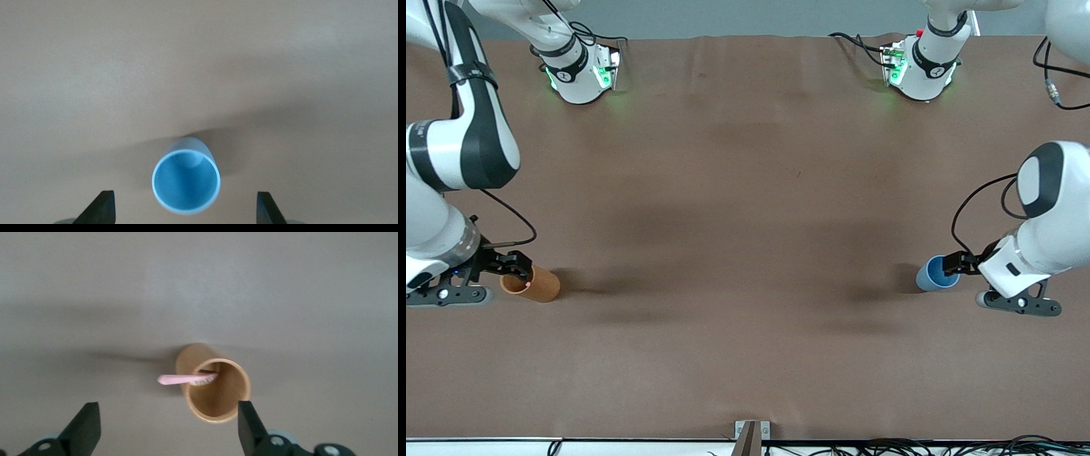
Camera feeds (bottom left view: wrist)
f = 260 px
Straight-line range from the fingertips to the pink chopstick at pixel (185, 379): 0.119 meters.
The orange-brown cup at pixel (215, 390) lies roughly 0.238 meters from the fingertips.
